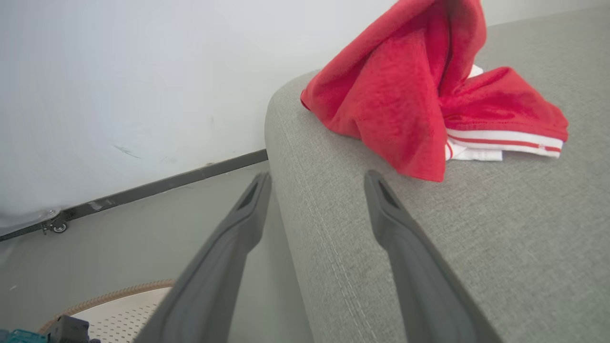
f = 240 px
Does the gap between the lens and the spot at pixel (73, 155) exceed 2 m? Return JSON.
=> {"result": false}
Report the depth value at the spot at pixel (163, 52). Measure in metres. Return JSON.
=> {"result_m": 0.569}
Please report the distance between the lens and the spot at pixel (153, 178). Measure in metres. Return JSON.
=> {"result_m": 0.787}
Estimate the true distance between the spot at pixel (271, 306) and the spot at pixel (412, 98). Measure in metres. Return JSON.
=> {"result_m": 0.487}
So how far away from us is the spot at pixel (412, 98) in this picture in metres? Return JSON.
=> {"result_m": 0.149}
Along the viewing direction, how far away is the spot at pixel (271, 306) in metres? Return JSON.
=> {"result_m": 0.484}
Quick one: depth of the spot at pixel (242, 184) in metres? Return JSON.
=> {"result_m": 0.769}
